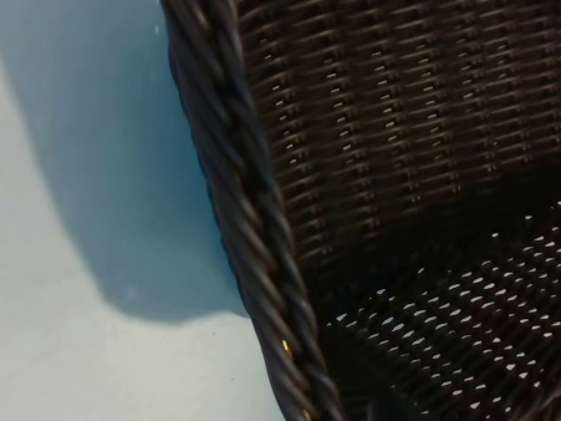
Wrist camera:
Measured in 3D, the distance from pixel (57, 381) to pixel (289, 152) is 11 centimeters.
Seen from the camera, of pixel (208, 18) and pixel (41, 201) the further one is pixel (41, 201).
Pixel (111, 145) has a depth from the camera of 20 centimeters.
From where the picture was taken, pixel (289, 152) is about 22 centimeters away.
